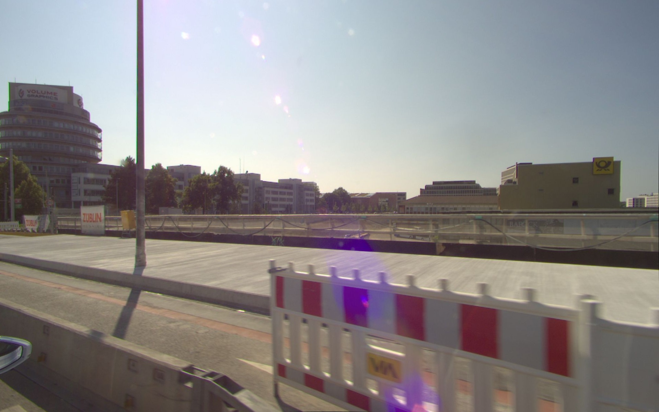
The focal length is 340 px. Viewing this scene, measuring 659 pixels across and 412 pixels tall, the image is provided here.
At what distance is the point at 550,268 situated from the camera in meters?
7.33

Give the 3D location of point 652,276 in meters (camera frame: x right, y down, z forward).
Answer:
(6.24, 1.19, 6.50)

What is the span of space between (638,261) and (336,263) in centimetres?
685

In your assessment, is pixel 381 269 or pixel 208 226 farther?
pixel 208 226

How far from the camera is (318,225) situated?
12.2 m

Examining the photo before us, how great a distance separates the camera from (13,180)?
225ft

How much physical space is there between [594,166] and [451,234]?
83663mm

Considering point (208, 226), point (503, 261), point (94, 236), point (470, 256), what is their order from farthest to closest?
1. point (94, 236)
2. point (208, 226)
3. point (470, 256)
4. point (503, 261)

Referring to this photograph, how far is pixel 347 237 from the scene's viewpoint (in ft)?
37.9

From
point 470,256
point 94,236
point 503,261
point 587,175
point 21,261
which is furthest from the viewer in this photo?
point 587,175

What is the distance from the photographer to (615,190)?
71.7m

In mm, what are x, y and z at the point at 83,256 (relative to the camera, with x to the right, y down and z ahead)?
(-7860, 1349, 10742)

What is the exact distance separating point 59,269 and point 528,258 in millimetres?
12975

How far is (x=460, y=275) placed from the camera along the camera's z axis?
270 inches

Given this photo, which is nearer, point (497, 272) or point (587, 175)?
point (497, 272)

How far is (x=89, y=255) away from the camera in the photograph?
10.8 metres

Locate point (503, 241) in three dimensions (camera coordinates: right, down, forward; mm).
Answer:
(4640, 758, 9004)

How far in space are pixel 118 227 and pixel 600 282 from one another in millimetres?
22352

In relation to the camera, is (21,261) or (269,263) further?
(21,261)

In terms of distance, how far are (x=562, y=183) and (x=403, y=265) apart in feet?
278

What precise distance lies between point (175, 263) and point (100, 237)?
12.2 metres

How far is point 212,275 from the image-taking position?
24.0 ft

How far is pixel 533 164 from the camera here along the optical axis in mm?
78206
